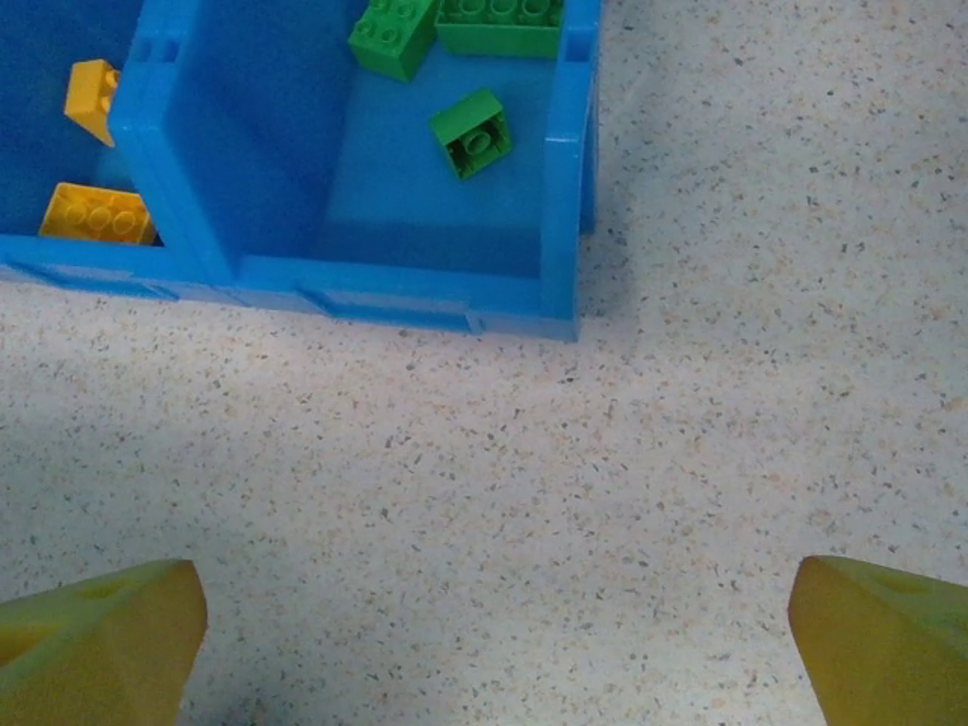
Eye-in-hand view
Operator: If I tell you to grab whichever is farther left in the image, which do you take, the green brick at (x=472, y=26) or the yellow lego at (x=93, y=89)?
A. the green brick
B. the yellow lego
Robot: B
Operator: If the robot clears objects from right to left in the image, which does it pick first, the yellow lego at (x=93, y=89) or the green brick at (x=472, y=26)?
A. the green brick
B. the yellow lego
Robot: A
